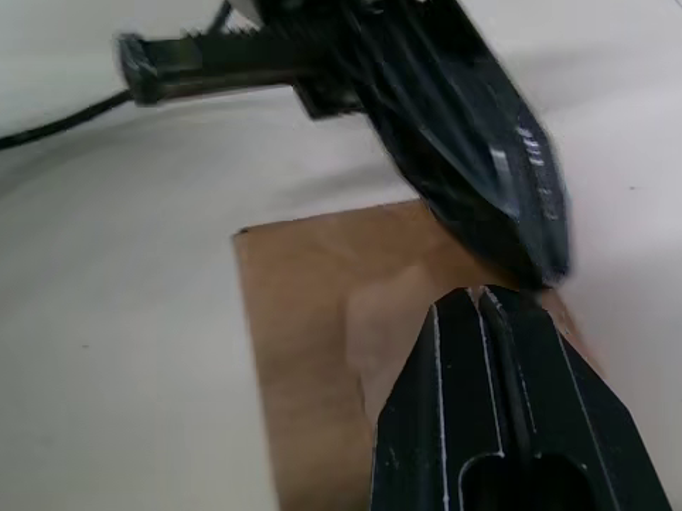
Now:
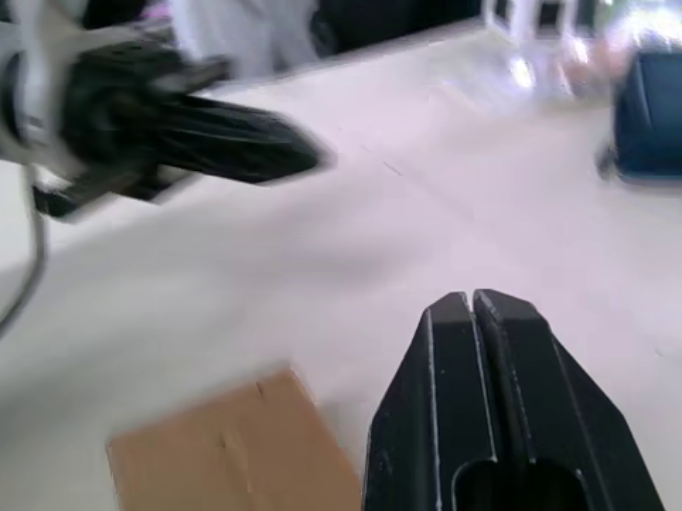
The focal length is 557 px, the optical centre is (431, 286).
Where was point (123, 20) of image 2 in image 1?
out of view
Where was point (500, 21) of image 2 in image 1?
out of view
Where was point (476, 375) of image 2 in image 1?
on the gripper
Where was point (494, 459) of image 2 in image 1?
on the gripper
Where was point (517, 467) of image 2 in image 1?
on the gripper
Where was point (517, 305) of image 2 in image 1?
on the gripper
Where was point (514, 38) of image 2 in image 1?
out of view
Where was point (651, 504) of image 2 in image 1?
on the gripper
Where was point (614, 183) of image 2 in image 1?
out of view
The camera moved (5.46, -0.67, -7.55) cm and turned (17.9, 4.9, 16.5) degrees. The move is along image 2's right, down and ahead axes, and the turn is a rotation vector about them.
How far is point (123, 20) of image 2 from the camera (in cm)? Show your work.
Match in image 1: out of view, so can't triangulate
Depth ≈ 24.8 cm
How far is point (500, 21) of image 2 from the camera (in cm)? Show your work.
Match in image 1: out of view, so can't triangulate
Depth ≈ 61.6 cm
